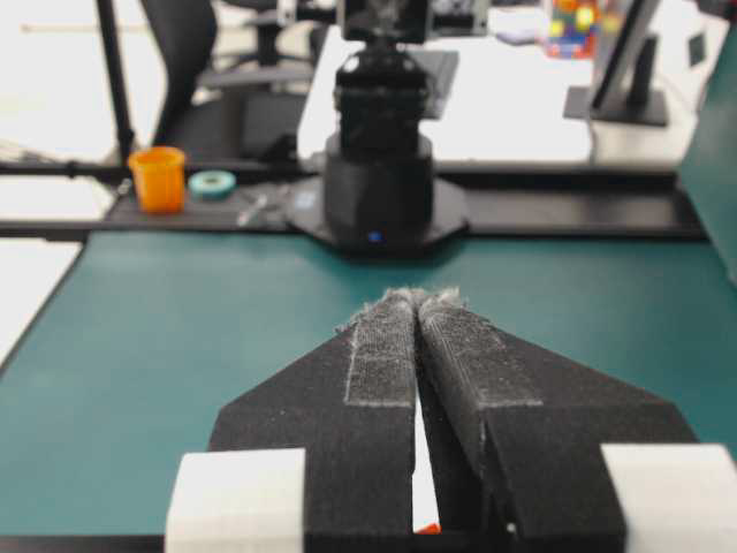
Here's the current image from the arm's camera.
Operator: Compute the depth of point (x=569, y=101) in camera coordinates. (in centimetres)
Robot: 127.0 centimetres.
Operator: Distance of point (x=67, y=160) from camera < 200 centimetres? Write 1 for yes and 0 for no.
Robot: 1
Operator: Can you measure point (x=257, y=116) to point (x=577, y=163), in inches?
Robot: 38.6 inches.
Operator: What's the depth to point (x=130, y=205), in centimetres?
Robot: 86.5 centimetres.
